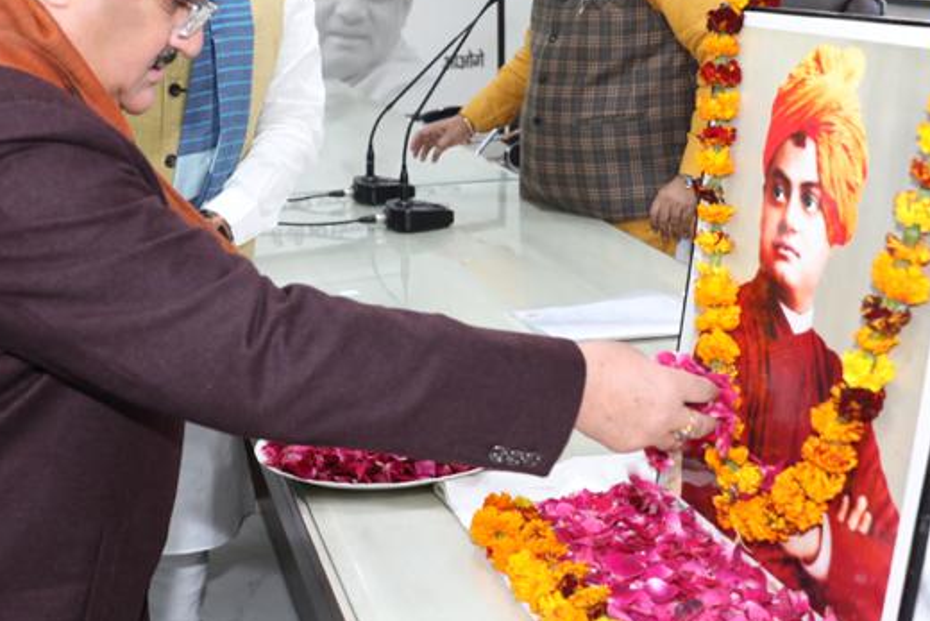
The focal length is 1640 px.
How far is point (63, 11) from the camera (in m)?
1.408
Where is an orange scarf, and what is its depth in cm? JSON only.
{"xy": [9, 47], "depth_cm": 130.5}
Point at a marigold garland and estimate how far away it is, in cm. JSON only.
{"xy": [893, 269], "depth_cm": 129.2}
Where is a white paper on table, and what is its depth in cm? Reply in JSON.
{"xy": [608, 319], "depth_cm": 224.5}
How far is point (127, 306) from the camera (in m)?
1.234
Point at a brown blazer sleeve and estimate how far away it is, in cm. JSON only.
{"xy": [208, 310], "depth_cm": 124.8}
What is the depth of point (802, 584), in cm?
141.3
